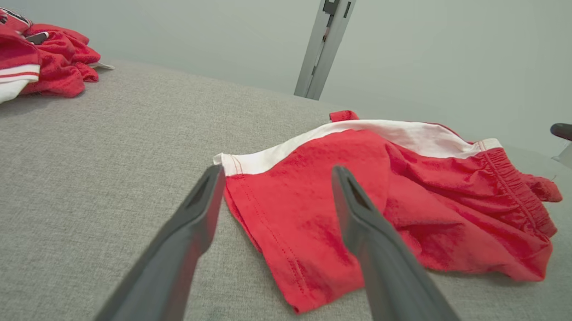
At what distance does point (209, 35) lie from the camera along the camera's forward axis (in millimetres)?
632

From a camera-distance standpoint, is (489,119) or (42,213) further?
(489,119)

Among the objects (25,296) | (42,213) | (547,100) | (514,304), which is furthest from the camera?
(547,100)

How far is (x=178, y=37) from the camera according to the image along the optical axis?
2.057ft

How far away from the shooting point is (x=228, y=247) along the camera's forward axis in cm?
18.5

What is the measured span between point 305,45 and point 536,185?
55.3cm

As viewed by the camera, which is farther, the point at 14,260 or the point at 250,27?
the point at 250,27

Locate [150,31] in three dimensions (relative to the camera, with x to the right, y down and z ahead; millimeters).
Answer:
(-324, -309, 611)

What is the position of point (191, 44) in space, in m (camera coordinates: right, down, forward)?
(-0.233, -0.286, 0.639)

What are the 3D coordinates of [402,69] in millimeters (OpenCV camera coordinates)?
(315, -248, 735)

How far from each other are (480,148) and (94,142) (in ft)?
1.238

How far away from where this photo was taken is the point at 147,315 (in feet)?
0.182

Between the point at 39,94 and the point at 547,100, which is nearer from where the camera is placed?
the point at 39,94

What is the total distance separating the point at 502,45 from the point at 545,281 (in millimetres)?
720

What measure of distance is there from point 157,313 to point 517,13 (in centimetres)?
95.5

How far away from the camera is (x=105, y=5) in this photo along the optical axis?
0.566 metres

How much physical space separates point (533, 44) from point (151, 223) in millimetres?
1003

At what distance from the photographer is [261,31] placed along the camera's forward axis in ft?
2.095

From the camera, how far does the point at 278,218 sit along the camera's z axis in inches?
7.93

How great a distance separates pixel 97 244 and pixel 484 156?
346mm

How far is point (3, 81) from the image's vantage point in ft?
0.717

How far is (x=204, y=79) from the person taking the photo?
40.7 centimetres

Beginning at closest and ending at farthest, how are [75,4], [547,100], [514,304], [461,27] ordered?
[514,304] → [75,4] → [461,27] → [547,100]
